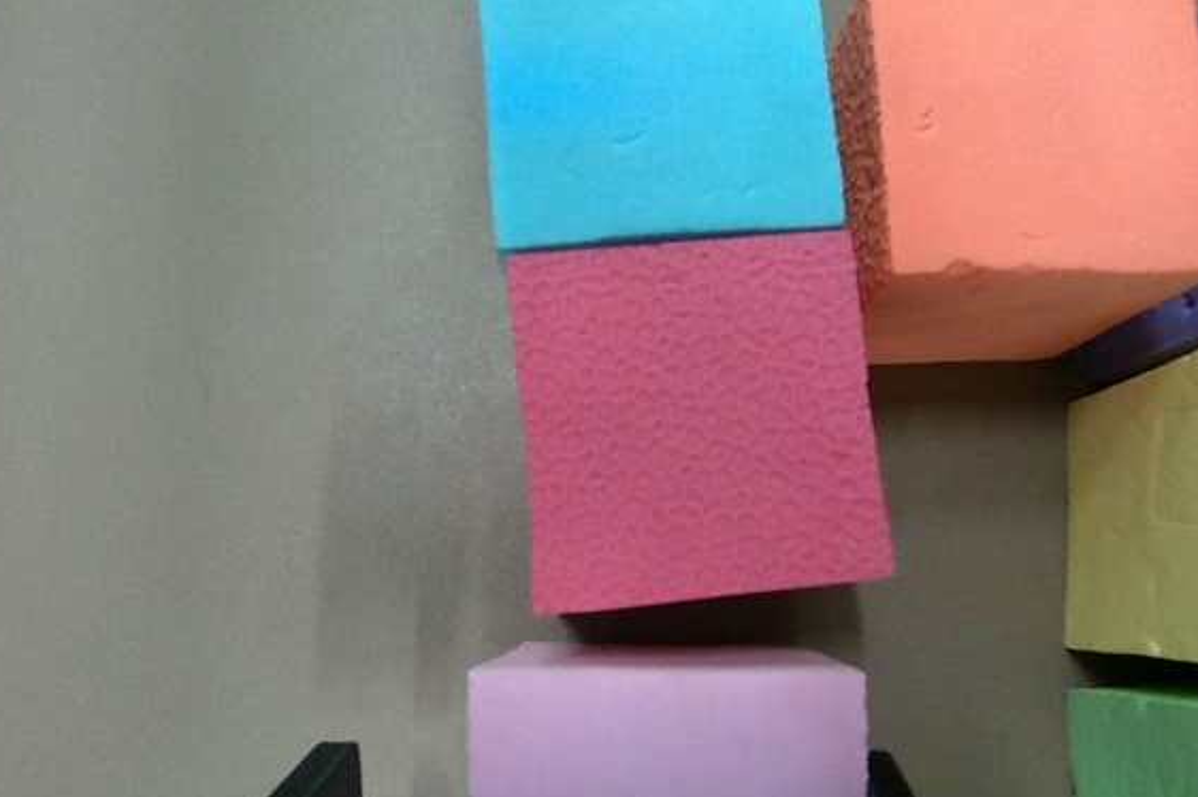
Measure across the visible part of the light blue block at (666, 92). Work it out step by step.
Physical span: about 6.0 cm
Endpoints: (488, 106), (828, 80)
Span in pixels = sqrt((828 - 488)^2 + (106 - 80)^2) = 341 px
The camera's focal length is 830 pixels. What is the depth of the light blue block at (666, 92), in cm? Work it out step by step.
Depth = focal length * physical span / span in pixels = 830 * 6.0 / 341 = 14.6 cm
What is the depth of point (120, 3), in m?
0.204
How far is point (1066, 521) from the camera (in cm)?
19.9
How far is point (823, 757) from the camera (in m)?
0.130
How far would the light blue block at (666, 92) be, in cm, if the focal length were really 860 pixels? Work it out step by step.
Depth = focal length * physical span / span in pixels = 860 * 6.0 / 341 = 15.1 cm
